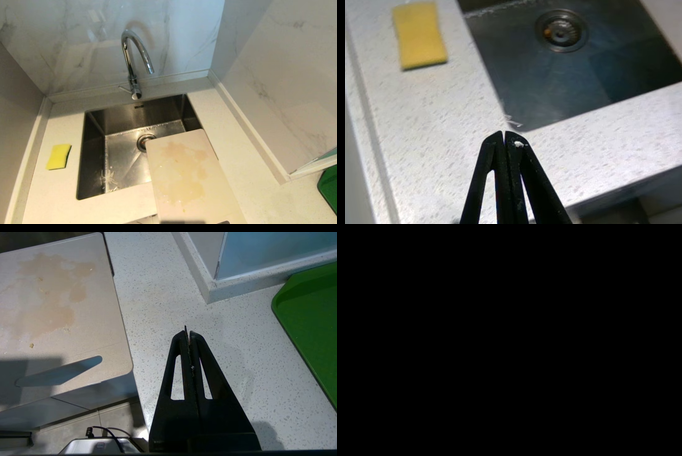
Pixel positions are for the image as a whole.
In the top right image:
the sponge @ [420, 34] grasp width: 5.5 centimetres
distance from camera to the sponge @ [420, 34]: 43.1 centimetres
